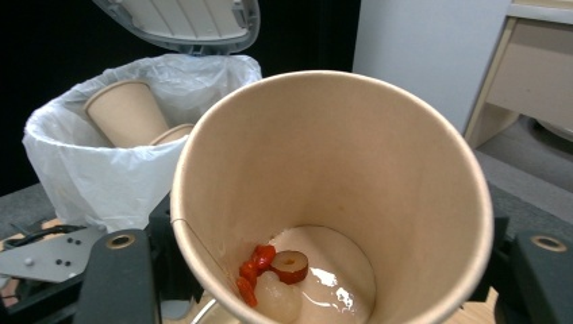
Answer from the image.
Camera distance of the cup at column 352, row 168?

0.13 metres

checking depth order, the spot at pixel column 279, row 141 or the spot at pixel column 493, row 122 nearer the camera?

The spot at pixel column 279, row 141

Nearer to camera: the spot at pixel column 472, row 123, or the spot at pixel column 375, row 66?

The spot at pixel column 472, row 123

Report the depth value at the spot at pixel column 184, row 162.

0.07 metres

is the spot at pixel column 349, row 62 closer than 2.3 metres to the camera
(yes/no)

Yes

Depth of the spot at pixel column 468, row 126 from the viewer?

1.41 metres

